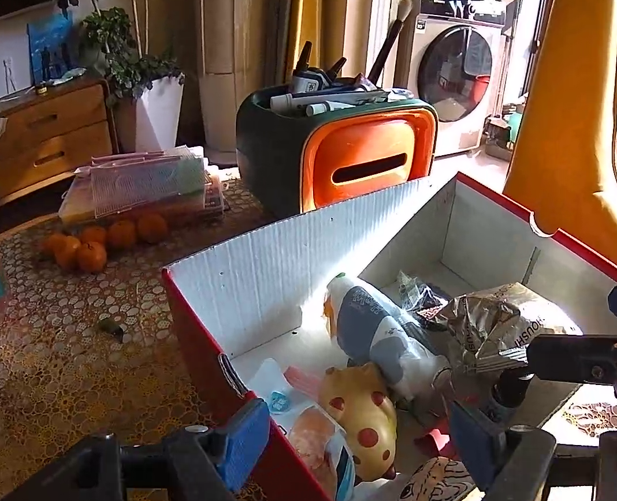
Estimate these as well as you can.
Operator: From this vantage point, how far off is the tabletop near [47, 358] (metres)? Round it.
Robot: The depth is 0.34 m.
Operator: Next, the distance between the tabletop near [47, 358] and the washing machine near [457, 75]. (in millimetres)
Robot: ~2106 mm
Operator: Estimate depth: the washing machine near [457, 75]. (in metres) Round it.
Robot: 1.94 m or so.
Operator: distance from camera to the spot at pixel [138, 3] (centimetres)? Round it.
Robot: It's 142 cm away.
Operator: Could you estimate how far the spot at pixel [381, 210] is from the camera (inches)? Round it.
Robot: Approximately 14 in.
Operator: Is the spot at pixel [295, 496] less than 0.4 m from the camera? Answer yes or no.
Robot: yes
